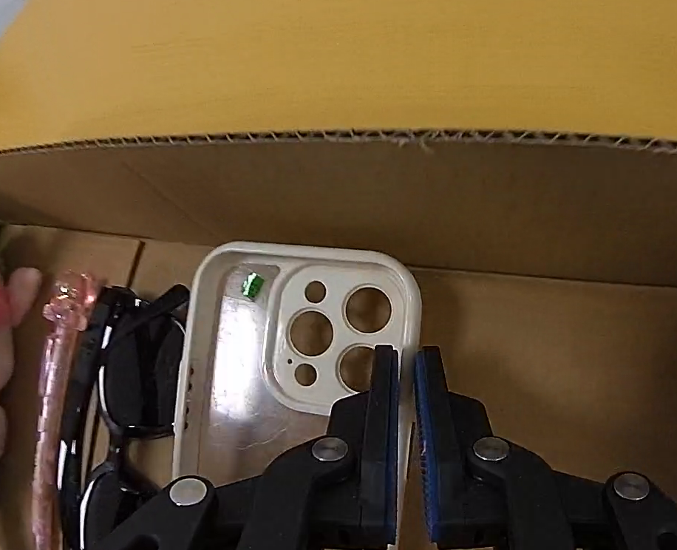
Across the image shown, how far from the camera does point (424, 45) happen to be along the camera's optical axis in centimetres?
20.8

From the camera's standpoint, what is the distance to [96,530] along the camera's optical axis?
0.150m

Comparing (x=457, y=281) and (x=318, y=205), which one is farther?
(x=457, y=281)

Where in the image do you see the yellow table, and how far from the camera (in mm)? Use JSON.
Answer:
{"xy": [443, 9], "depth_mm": 216}

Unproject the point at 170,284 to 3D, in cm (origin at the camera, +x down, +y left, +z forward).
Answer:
(0.5, 7.5, 19.4)

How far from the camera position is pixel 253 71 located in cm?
23.9

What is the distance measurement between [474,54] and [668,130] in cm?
10.1

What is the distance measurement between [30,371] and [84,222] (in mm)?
88

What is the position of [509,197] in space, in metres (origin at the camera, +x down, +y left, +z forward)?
(-0.018, -0.040, 0.100)

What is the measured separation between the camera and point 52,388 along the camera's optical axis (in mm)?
180

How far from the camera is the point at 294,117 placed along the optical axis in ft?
0.701

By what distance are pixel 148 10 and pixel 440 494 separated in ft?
1.353

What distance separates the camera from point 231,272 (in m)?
0.162

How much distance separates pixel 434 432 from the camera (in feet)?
0.281

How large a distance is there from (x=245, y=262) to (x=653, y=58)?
0.701ft

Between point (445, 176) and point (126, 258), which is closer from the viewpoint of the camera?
point (445, 176)

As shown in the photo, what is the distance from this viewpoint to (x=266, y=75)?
0.234m

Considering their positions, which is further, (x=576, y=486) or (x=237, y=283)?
(x=237, y=283)
